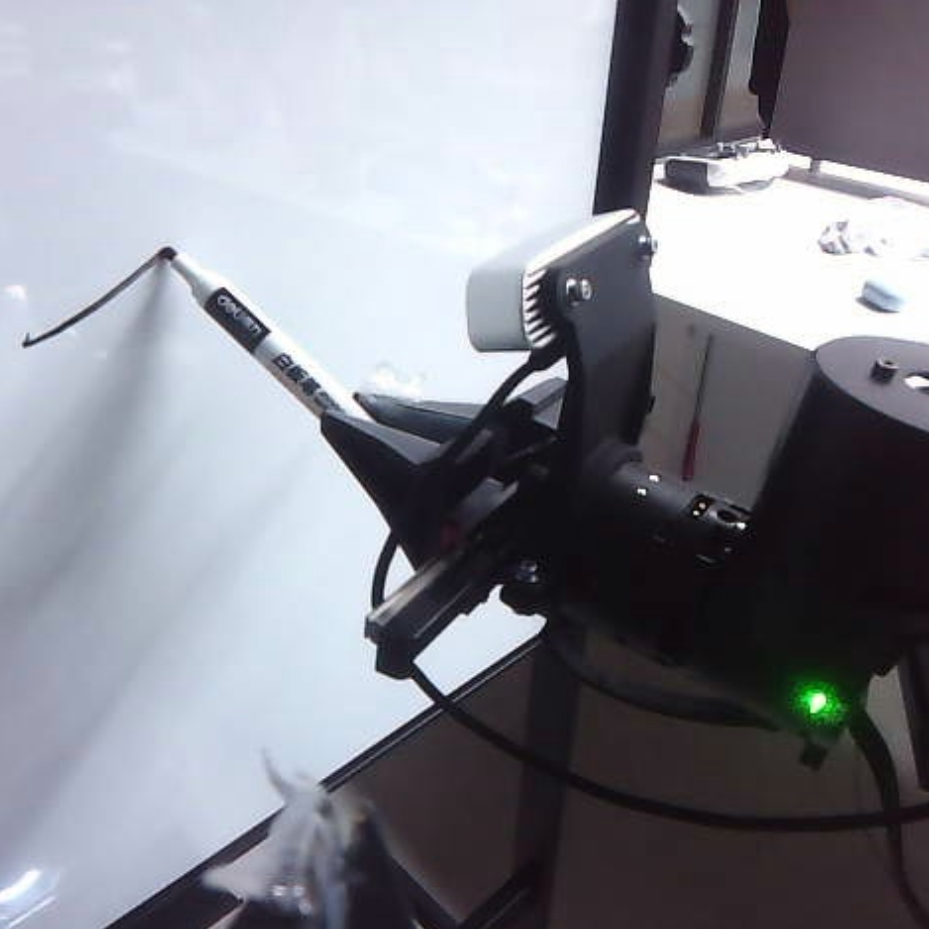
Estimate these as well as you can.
**Question:** In this image, is the whiteboard at pixel 76,559 less than 760 millimeters from the tips of the fingers?
**Answer:** Yep.

